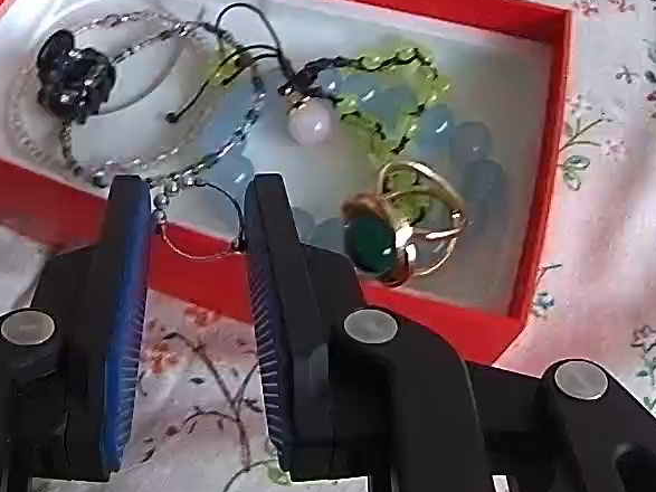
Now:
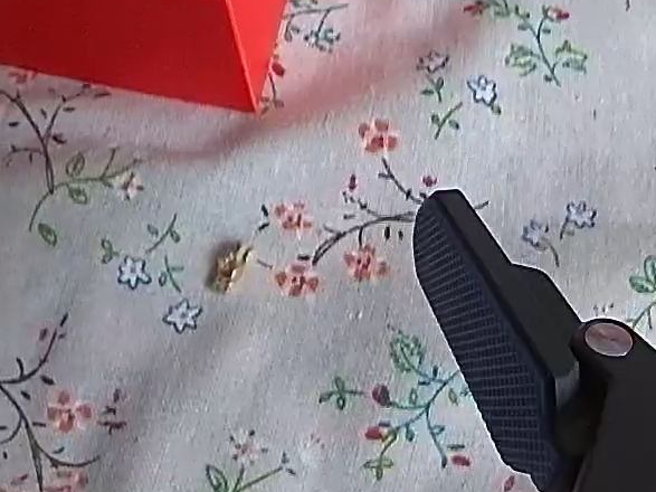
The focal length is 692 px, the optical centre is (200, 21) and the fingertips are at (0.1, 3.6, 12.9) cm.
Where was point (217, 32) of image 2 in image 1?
[490, 347]
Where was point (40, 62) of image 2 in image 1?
[226, 303]
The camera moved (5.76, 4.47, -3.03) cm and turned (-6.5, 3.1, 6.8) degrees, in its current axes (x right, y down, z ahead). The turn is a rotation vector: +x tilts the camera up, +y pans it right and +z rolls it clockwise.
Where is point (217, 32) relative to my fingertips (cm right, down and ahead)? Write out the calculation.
In image 1: (490, 347)
Lens distortion: too large to triangulate
Depth by eye: about 16.8 cm
Right of the camera = (x - centre x) * depth / focal length = (217 - 200) * 16.8 / 692 = 0.4 cm
Down from the camera = (y - centre y) * depth / focal length = (32 - 21) * 16.8 / 692 = 0.3 cm
From the fingertips = (right, down, depth) - fingertips = (0.4, 0.3, 16.8) - (0.1, 3.6, 12.9) = (0.3, -3.3, 3.9) cm
Would the fingertips close on that exact spot? no
